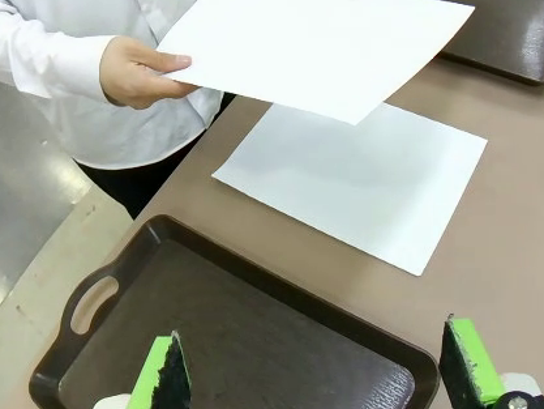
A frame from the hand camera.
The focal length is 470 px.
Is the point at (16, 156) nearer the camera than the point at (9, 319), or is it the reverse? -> The point at (9, 319)
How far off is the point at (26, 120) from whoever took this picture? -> 88.9 inches
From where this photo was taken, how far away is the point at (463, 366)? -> 4.5 inches
